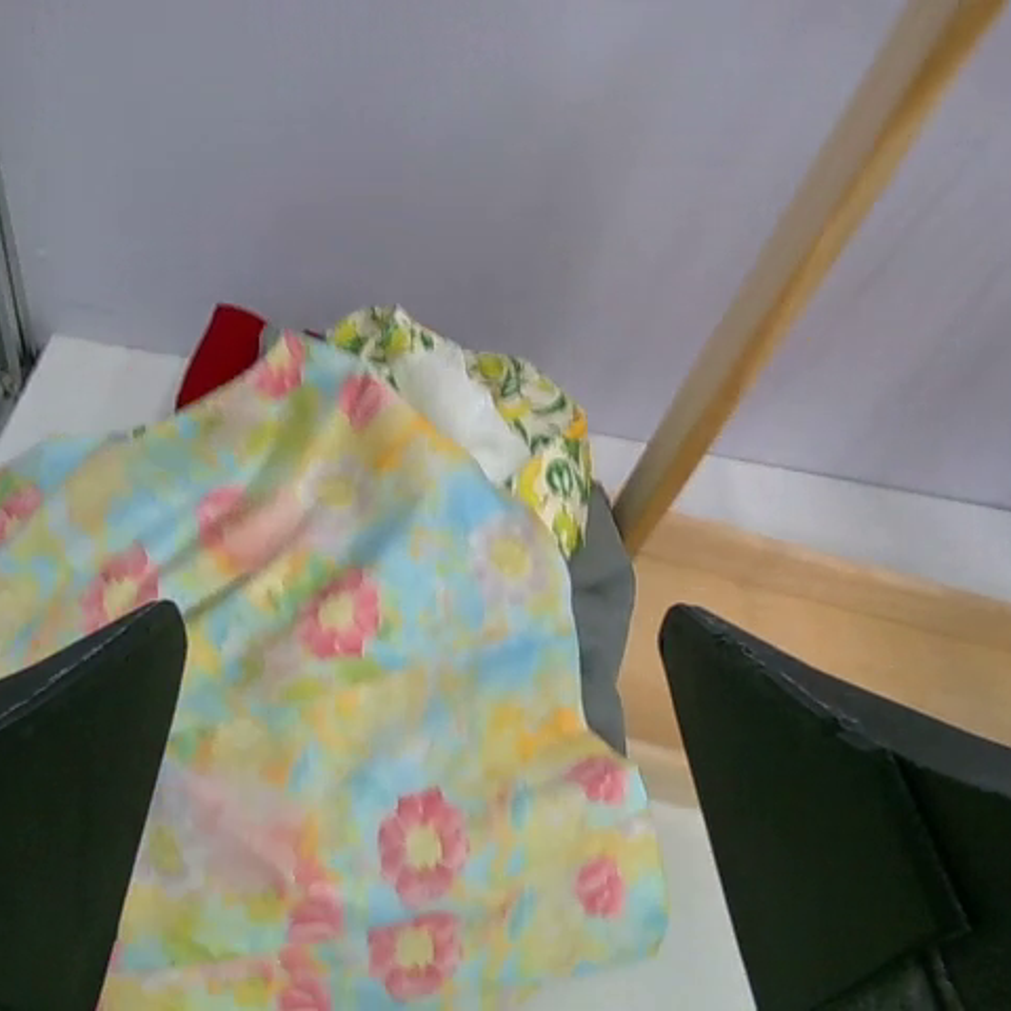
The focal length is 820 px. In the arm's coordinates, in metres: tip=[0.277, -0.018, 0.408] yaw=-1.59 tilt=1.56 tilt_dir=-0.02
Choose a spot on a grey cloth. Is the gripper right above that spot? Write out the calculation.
Grey cloth: at (603, 611)
Spot straight below the gripper: (284, 967)
Gap right in the picture ≈ 0.152 m
Gap up in the picture ≈ 0.176 m
Picture right, in the arm's axes = (cos(yaw), sin(yaw)) = (cos(-1.59), sin(-1.59)) = (-0.019, -1.000)
Picture up, in the arm's axes = (-sin(yaw), cos(yaw)) = (1.000, -0.019)
Move = gap right × picture right + gap up × picture up = 0.152 × (-0.019, -1.000) + 0.176 × (1.000, -0.019) = (0.173, -0.155) m
Goal = tip + move = (0.277, -0.018) + (0.173, -0.155) = (0.450, -0.173) m
Length of the move = √(0.173² + (-0.155)²) = 0.232 m
Lined up (within 0.02 m)? 0.232 ≥ 0.02, so no
